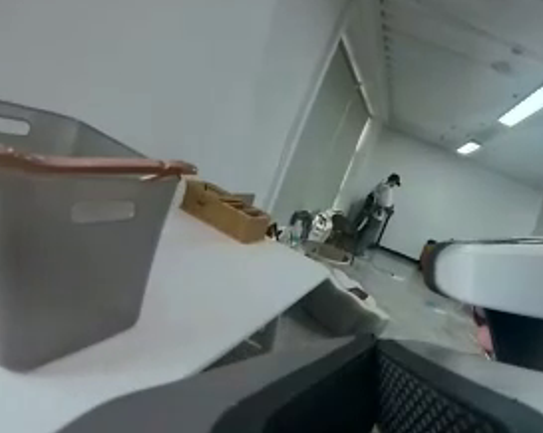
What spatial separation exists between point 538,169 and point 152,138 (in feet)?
17.690

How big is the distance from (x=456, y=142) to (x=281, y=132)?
3885mm

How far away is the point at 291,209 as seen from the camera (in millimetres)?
3692

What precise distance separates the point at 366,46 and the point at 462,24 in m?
1.181

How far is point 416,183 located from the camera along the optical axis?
4.724m

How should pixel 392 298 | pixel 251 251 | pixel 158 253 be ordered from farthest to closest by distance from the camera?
pixel 392 298 > pixel 251 251 > pixel 158 253

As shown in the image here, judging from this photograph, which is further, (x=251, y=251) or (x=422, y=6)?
(x=422, y=6)

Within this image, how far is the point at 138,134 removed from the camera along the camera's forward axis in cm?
106.0

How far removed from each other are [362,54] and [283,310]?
3.416m

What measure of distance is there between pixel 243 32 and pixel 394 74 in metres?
3.126

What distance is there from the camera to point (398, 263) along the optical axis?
15.774 ft

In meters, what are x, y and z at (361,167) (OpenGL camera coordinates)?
(1.575, 0.882, -5.181)

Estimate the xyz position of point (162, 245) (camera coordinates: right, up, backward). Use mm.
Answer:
(-271, -71, -772)

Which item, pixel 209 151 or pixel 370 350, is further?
pixel 209 151

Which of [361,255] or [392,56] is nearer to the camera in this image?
[392,56]

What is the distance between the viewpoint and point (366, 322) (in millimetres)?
2481

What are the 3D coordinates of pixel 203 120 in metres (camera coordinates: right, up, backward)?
(-0.312, 0.420, -1.346)

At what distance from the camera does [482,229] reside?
168.26 inches

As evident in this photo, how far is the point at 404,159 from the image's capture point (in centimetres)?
476.4

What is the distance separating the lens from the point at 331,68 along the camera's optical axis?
298.9 centimetres

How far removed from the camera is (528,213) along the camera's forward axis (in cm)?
393.9

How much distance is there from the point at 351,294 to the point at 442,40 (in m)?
2.637

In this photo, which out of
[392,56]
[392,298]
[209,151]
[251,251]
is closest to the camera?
[251,251]
